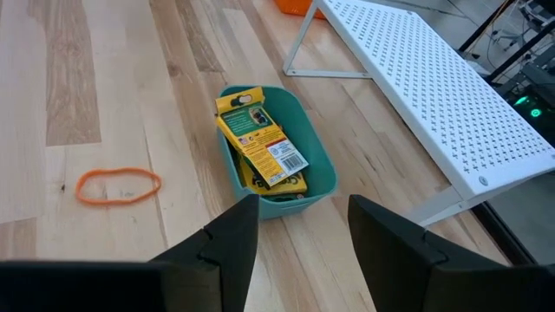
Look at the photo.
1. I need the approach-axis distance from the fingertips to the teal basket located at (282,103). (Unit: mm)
It's 267 mm.
